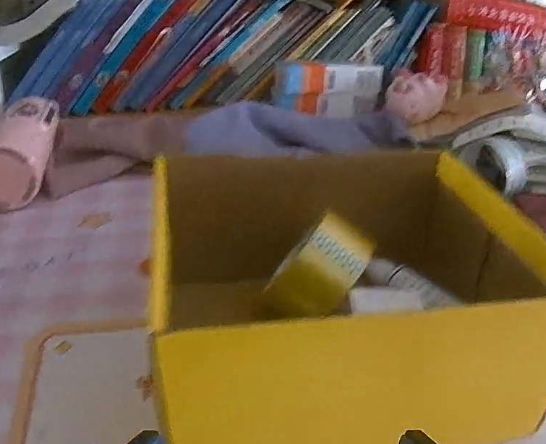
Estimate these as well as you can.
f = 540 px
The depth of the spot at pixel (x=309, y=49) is 780 mm.
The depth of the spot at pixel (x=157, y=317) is 239 mm.
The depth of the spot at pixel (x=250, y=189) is 428 mm.
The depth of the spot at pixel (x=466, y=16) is 804 mm.
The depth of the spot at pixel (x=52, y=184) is 610 mm.
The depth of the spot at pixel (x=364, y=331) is 237 mm.
